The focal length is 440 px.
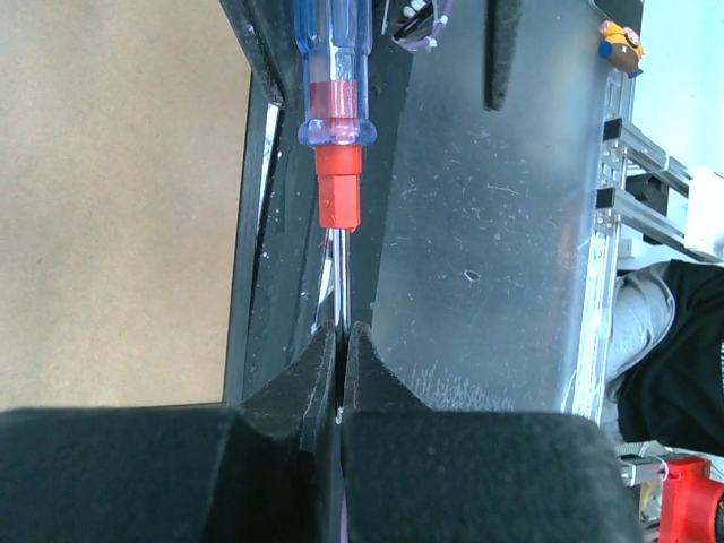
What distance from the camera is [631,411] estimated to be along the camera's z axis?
0.950 m

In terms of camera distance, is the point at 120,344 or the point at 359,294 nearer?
the point at 120,344

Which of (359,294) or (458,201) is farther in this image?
(458,201)

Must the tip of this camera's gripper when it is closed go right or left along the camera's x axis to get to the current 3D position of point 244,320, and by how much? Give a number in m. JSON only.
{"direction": "left", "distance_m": 0.092}

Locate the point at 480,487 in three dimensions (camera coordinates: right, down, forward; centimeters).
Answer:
(0.8, 1.5, 3.1)

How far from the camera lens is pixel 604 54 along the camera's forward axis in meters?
0.667

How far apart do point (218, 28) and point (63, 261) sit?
210 millimetres

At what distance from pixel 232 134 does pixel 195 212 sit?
70 mm

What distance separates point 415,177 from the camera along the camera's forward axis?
18.52 inches

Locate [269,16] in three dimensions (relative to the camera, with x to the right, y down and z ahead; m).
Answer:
(-0.022, -0.059, 0.100)

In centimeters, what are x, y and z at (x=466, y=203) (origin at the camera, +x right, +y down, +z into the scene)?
(11.7, -8.6, 51.5)

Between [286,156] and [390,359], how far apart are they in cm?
22.2

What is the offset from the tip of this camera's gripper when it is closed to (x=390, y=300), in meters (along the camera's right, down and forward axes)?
(0.032, 0.005, 0.305)

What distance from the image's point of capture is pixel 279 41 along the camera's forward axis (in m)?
0.105

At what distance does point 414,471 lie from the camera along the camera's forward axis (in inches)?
1.25

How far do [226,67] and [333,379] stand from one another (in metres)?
0.319

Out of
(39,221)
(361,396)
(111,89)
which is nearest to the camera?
(361,396)

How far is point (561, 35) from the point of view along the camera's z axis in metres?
0.613

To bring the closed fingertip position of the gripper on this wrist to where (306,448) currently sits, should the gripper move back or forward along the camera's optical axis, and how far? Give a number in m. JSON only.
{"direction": "back", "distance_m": 0.081}

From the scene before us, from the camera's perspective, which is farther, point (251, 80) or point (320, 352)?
point (251, 80)

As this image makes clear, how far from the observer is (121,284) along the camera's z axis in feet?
1.012

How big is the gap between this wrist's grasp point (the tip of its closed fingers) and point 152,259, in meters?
0.228

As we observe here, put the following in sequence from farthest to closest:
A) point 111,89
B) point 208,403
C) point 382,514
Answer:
point 208,403
point 111,89
point 382,514

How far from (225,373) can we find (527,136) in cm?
47.3

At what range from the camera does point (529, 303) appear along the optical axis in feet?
1.927

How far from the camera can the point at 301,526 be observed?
7.2cm

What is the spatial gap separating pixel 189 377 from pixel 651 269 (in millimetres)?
932
